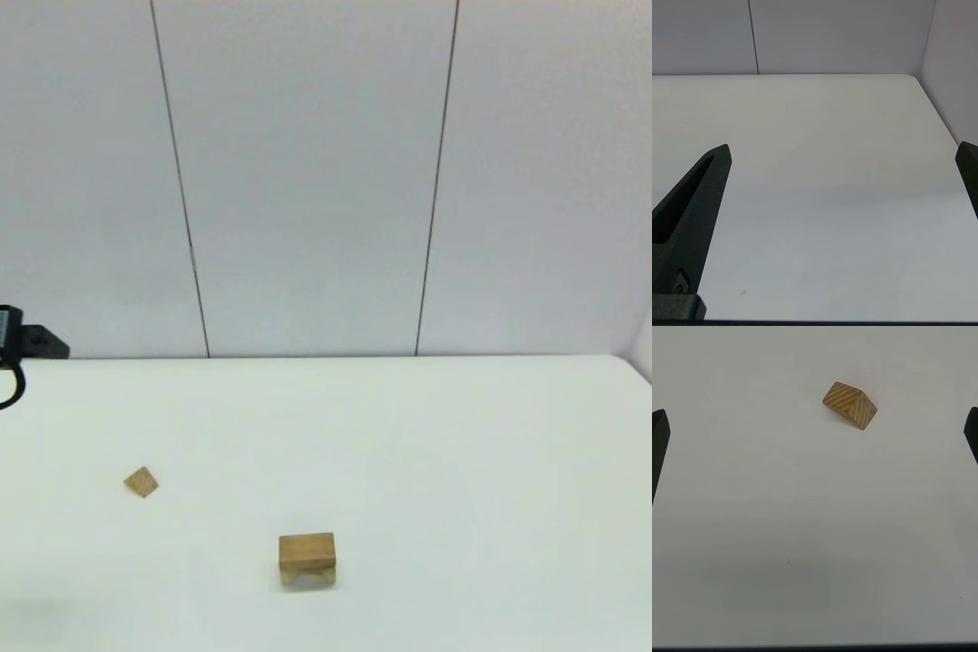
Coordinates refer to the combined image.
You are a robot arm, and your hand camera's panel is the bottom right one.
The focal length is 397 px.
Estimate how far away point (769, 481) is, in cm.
36.8
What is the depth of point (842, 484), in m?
0.369
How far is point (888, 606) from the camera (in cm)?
36.0
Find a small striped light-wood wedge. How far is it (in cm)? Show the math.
Position in the image: (849, 405)
Edge pixels: (830, 389), (872, 418)
Apparent span = √((872 - 830)² + (418 - 389)²) = 51 px
Real span ≈ 4.8 cm
Distance from the camera = focal length × real span / apparent span = 397 × 4.8 / 51 = 37.4 cm
